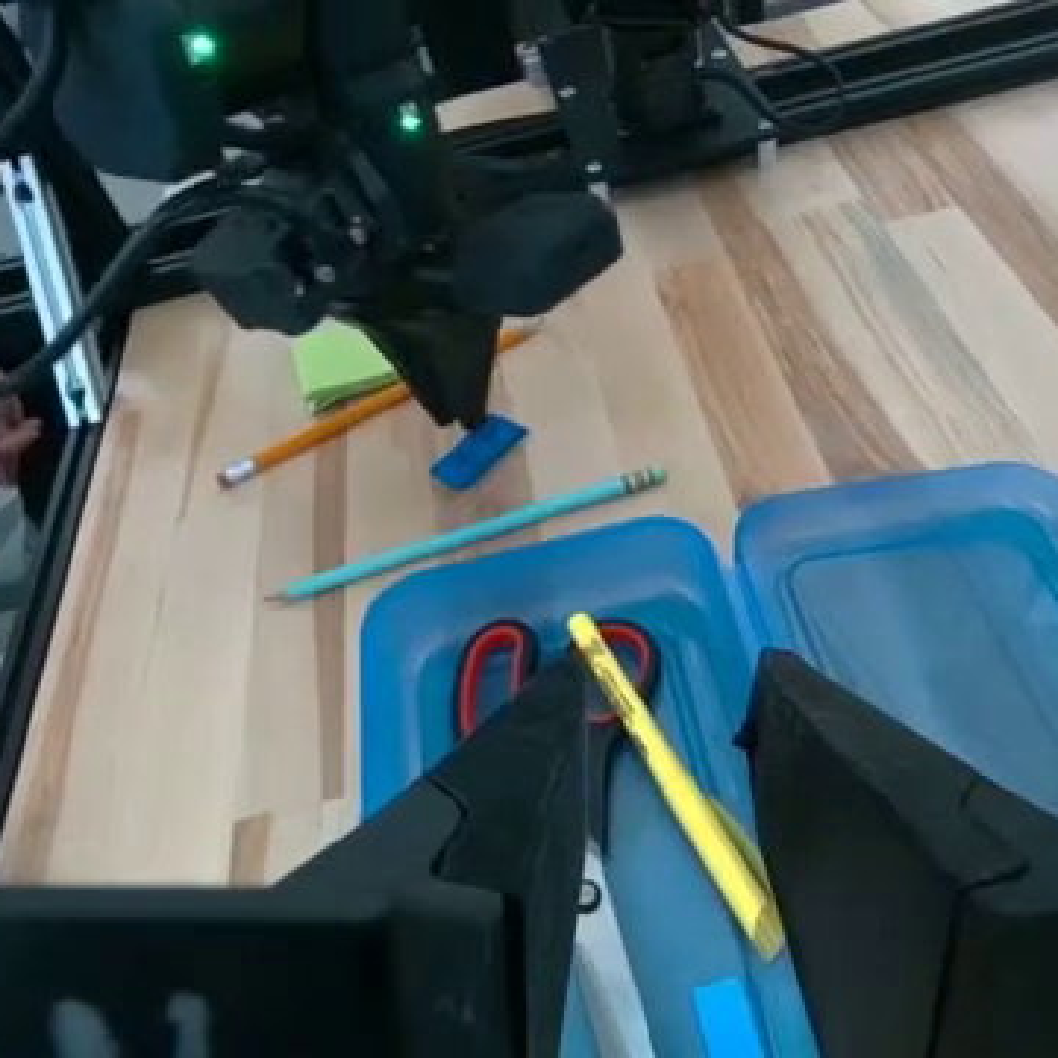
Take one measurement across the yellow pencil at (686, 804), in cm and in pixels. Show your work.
Real size ≈ 13.7 cm
Edge pixels: (568, 623), (780, 947)
Size in pixels = √((780 − 568)² + (947 − 623)²) = 387 px
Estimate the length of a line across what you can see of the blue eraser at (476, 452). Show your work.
Real size ≈ 4.7 cm
Edge pixels: (443, 484), (510, 422)
Size in pixels = √((510 − 443)² + (484 − 422)²) = 91 px
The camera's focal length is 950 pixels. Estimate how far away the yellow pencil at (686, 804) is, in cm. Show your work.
Distance from the camera = focal length × real size ÷ size in pixels = 950 × 13.7 ÷ 387 = 33.6 cm
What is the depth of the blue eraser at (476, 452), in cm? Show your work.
Distance from the camera = focal length × real size ÷ size in pixels = 950 × 4.7 ÷ 91 = 49.1 cm
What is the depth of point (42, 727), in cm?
40.7
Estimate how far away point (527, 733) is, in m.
0.08
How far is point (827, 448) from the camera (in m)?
0.43
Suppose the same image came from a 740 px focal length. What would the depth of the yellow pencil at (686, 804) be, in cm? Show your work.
Distance from the camera = focal length × real size ÷ size in pixels = 740 × 13.7 ÷ 387 = 26.2 cm
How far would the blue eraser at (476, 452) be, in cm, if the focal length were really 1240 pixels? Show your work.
Distance from the camera = focal length × real size ÷ size in pixels = 1240 × 4.7 ÷ 91 = 64.0 cm
